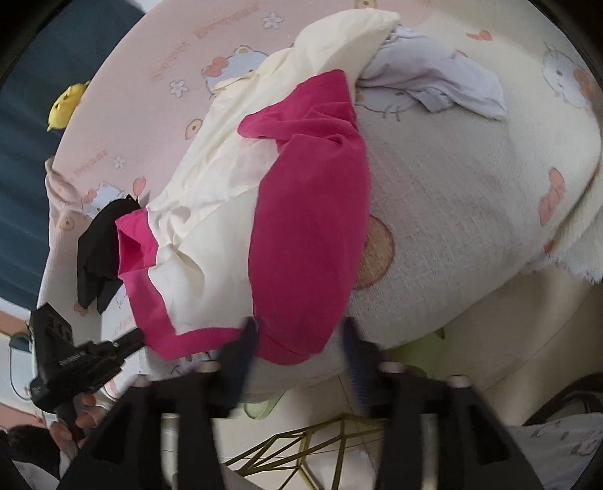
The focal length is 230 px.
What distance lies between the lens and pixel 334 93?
0.682 feet

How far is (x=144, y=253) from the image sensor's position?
1.208ft

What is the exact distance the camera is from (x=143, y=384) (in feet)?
0.200

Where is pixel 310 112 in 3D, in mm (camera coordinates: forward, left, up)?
(206, -11, 151)

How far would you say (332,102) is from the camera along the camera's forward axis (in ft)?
0.674

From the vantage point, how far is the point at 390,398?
2.48 inches

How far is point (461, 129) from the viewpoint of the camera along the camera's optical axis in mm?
150

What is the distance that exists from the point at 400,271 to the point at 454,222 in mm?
54

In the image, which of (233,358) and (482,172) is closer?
(233,358)

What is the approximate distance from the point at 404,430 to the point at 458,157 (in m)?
0.192

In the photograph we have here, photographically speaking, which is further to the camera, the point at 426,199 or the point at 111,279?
the point at 111,279

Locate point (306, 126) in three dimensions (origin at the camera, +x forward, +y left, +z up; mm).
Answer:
(179, -6, 115)

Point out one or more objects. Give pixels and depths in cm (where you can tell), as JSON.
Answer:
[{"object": "rumpled white-lilac garment", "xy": [437, 87], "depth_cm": 15.5}, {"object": "small yellow plush toy", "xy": [65, 105]}, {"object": "crumpled black garment", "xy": [100, 252], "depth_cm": 34.3}]

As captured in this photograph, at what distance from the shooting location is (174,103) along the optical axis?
16.81 inches

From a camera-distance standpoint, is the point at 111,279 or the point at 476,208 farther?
the point at 111,279

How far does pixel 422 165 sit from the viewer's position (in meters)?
0.159

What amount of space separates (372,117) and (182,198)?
307 millimetres

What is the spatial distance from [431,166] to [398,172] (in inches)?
1.13
